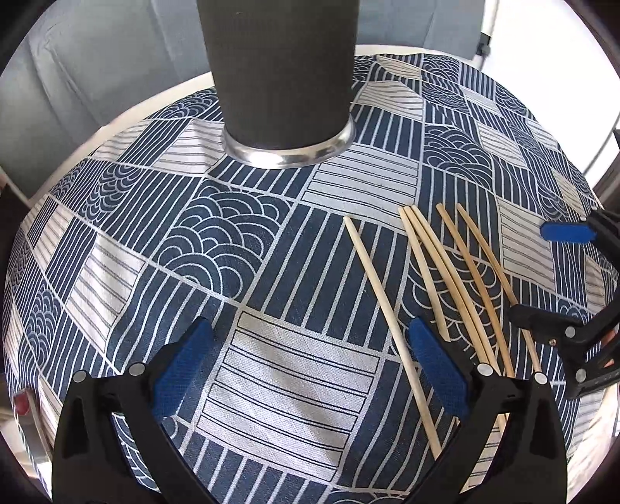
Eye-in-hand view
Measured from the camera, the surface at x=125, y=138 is 0.207 m away.
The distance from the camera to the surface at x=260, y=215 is 0.146 m.
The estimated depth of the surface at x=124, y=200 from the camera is 0.158 m.
